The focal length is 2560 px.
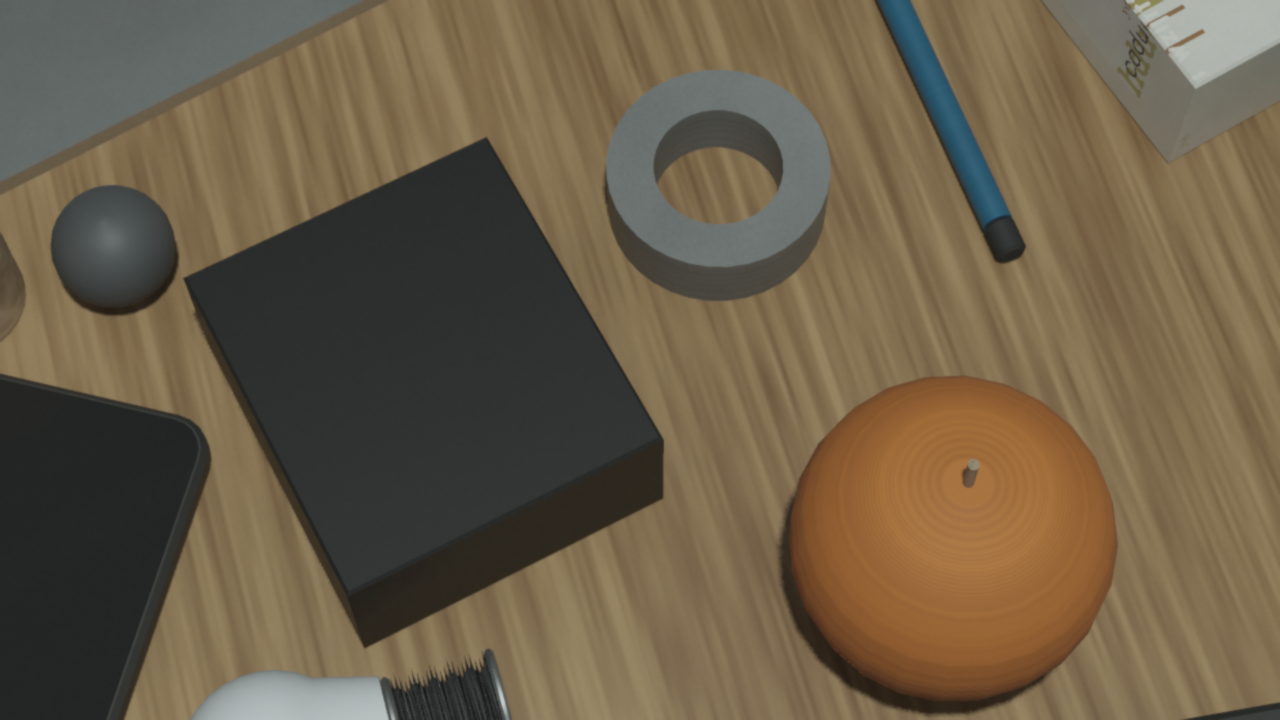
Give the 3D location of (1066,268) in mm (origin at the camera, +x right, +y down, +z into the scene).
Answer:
(106, -23, 640)

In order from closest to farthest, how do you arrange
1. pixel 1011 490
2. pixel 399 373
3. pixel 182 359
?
pixel 1011 490
pixel 399 373
pixel 182 359

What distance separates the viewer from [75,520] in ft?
1.985

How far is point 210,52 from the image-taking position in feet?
2.168

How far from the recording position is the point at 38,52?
2.170 ft

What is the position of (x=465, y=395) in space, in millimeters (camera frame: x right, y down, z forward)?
(-40, 8, 585)

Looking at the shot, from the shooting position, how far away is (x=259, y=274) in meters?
0.598

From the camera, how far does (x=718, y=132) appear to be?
25.49 inches

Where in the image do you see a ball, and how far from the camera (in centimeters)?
(113, 246), 61.3 centimeters

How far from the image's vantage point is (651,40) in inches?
26.30

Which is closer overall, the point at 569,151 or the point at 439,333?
the point at 439,333

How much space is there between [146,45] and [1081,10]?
24.0cm

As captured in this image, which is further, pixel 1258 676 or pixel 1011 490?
pixel 1258 676

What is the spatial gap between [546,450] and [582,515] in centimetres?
2.5

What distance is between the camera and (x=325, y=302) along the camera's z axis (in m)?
0.595

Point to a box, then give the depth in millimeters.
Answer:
[428, 389], 586 millimeters

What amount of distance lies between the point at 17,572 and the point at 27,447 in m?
0.032

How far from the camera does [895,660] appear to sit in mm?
553

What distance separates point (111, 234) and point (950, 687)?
0.226 m
